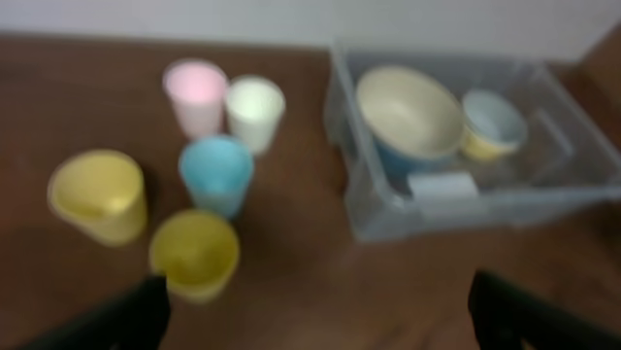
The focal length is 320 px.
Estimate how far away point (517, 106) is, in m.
0.555
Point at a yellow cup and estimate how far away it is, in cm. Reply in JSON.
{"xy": [195, 244], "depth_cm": 34.6}
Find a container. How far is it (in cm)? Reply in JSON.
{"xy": [576, 179], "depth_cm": 46.2}
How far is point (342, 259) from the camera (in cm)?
40.8
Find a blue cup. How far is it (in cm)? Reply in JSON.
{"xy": [216, 165], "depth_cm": 38.1}
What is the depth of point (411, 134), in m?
0.515
